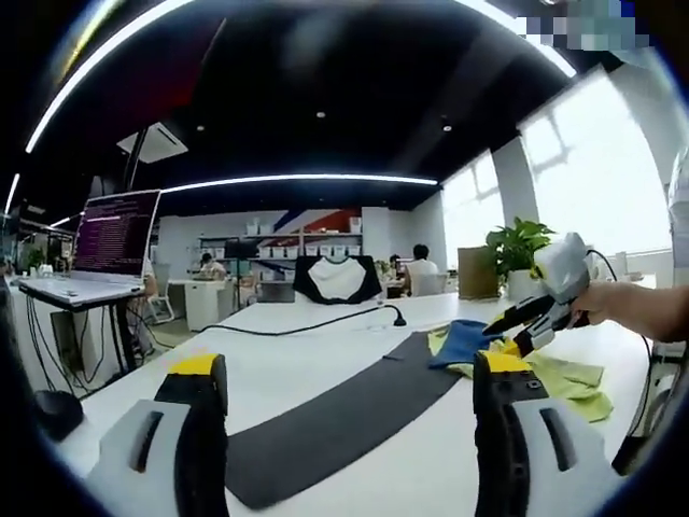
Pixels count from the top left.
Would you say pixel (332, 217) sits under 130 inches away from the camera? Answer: No.
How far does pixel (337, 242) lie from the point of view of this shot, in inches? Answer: I'd estimate 208.3 inches.
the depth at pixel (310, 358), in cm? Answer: The depth is 37.5 centimeters.
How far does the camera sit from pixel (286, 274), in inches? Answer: It's 197.1 inches away.
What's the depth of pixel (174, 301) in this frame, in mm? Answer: It's 2817 millimeters away.
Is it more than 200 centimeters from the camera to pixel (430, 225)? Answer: Yes.
